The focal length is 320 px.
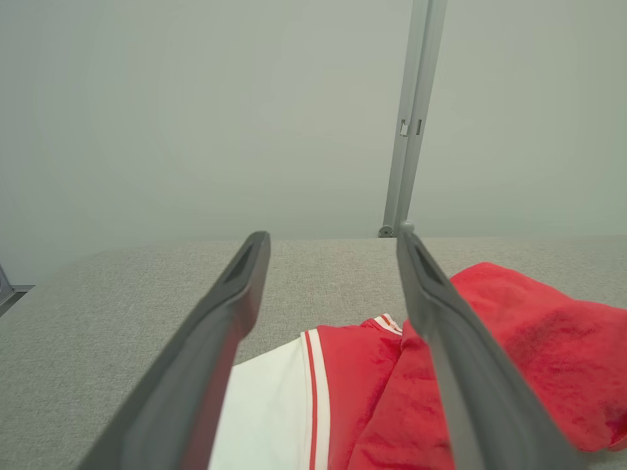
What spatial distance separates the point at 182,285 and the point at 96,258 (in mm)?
169

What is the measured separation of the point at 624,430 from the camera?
19.8 centimetres

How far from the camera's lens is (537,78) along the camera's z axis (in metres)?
0.663

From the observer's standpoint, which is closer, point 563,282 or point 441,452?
point 441,452

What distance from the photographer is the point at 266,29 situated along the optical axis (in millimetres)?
587

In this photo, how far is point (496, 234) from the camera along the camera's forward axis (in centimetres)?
85.4

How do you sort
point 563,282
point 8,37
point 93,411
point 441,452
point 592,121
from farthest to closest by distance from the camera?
point 592,121 > point 8,37 > point 563,282 > point 93,411 > point 441,452

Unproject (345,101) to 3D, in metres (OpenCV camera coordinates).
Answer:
(0.069, -0.284, 0.659)

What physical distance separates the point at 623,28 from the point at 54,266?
56.69 inches

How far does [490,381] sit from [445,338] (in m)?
0.013

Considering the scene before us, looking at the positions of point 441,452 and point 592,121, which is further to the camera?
point 592,121

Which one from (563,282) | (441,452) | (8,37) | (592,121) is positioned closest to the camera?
(441,452)

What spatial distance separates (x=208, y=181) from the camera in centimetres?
72.5

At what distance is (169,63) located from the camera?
23.86 inches

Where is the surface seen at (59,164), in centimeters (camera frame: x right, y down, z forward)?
(-55.3, -15.3, 68.5)

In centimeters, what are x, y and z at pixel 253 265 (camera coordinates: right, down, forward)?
(-1.6, 0.8, 8.8)

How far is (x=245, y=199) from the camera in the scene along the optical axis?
0.752 m

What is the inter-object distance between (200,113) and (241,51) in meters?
0.150

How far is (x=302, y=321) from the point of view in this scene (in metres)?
0.327

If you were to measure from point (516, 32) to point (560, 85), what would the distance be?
16.7 cm

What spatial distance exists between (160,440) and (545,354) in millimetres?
244

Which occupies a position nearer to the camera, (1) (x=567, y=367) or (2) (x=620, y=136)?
(1) (x=567, y=367)

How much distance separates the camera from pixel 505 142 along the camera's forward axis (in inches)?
28.74
